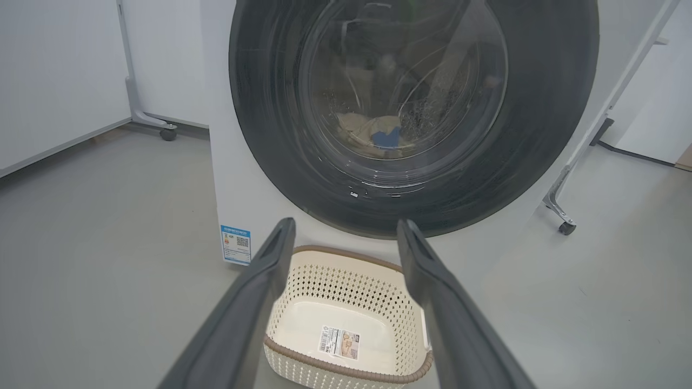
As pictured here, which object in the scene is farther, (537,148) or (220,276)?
(220,276)

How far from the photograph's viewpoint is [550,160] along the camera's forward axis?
35.7 cm

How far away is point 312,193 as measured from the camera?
0.449m

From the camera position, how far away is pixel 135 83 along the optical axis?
3.495ft

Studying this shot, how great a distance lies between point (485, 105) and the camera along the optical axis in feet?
1.299

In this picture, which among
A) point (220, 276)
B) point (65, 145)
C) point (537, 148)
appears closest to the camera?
point (537, 148)

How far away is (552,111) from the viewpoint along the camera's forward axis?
0.337 meters

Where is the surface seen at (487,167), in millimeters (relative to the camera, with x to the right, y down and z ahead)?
(217, -31, 402)

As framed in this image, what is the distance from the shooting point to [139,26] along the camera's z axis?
0.948 metres

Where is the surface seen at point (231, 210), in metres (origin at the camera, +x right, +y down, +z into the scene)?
(-0.232, 0.047, 0.539)

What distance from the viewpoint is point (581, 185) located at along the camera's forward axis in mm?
1553

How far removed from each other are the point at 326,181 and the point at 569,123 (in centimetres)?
34.5

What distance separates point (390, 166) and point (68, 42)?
3.678ft

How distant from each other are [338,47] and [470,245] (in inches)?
16.78

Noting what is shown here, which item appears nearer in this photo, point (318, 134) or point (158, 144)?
point (318, 134)

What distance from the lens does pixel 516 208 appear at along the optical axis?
1.506 ft

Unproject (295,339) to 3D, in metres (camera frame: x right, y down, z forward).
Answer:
(-0.098, 0.298, 0.519)

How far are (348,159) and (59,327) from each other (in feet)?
2.048

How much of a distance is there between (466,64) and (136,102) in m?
1.294

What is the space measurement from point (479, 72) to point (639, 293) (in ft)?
3.362

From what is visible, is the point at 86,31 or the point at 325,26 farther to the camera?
the point at 86,31

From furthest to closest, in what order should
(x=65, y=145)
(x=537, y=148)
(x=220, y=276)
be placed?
1. (x=65, y=145)
2. (x=220, y=276)
3. (x=537, y=148)

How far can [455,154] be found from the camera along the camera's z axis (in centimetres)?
44.0
